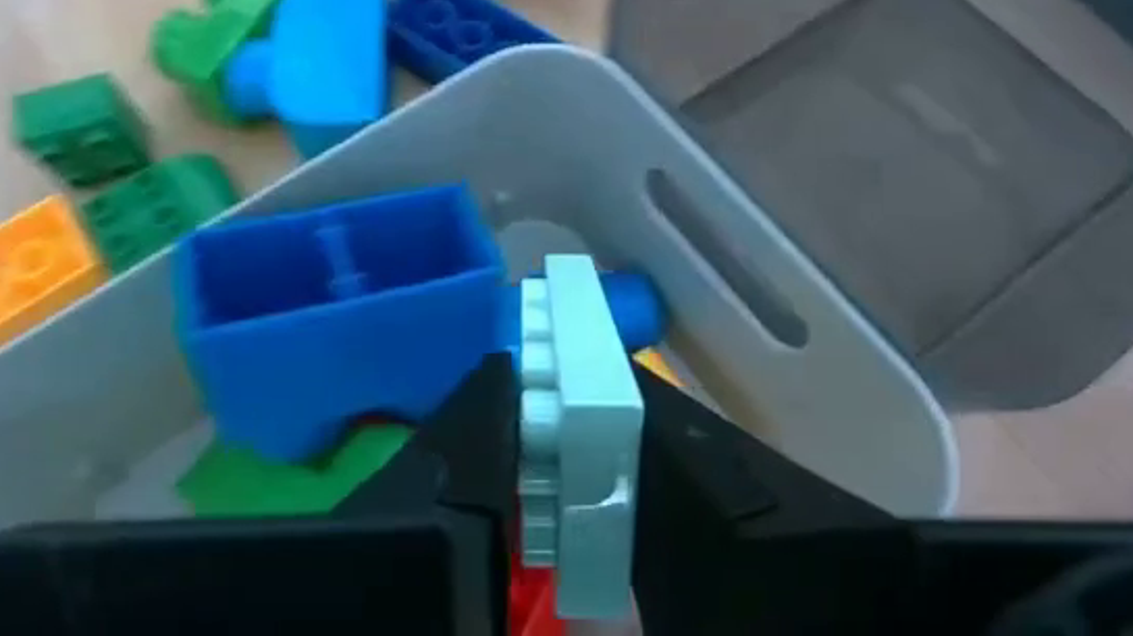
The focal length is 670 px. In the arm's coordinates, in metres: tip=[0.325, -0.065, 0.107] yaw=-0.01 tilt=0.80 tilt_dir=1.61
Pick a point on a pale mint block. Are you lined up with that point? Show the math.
Pale mint block: pixel (572, 433)
Where the gripper would land if lowered vertically: (562, 379)
Offset right in the image: about -0.001 m
Offset up in the image: about -0.014 m
Image right, in the arm's axes = (cos(yaw), sin(yaw)) = (cos(-0.01), sin(-0.01)) = (1.000, -0.010)
Image up, in the arm's axes = (-sin(yaw), cos(yaw)) = (0.010, 1.000)
Move = offset right * image right + offset up * image up = -0.001 * (1.000, -0.010) + (-0.014) * (0.010, 1.000) = (-0.001, -0.014) m
Goal = tip + move = (0.325, -0.065) + (-0.001, -0.014) = (0.324, -0.079) m
Length of the move = sqrt((-0.001)^2 + (-0.014)^2) = 0.014 m
Lined up (within 0.02 m)? 0.014 < 0.02, so yes
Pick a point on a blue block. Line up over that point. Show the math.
Blue block: pixel (335, 312)
Where the gripper would land if lowered vertically: (562, 379)
Offset right in the image: about -0.043 m
Offset up in the image: about 0.018 m
Image right, in the arm's axes = (cos(yaw), sin(yaw)) = (cos(-0.01), sin(-0.01)) = (1.000, -0.010)
Image up, in the arm's axes = (-sin(yaw), cos(yaw)) = (0.010, 1.000)
Move = offset right * image right + offset up * image up = -0.043 * (1.000, -0.010) + 0.018 * (0.010, 1.000) = (-0.043, 0.018) m
Goal = tip + move = (0.325, -0.065) + (-0.043, 0.018) = (0.282, -0.047) m
Length of the move = sqrt((-0.043)^2 + 0.018^2) = 0.047 m
Lined up already (within 0.02 m)? 0.047 >= 0.02, so no
